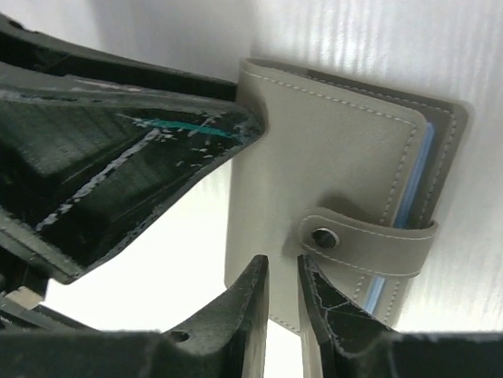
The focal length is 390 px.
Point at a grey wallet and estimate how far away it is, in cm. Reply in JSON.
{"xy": [340, 174], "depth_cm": 13.4}
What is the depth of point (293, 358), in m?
0.211
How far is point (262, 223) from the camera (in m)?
0.160
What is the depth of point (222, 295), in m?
0.101
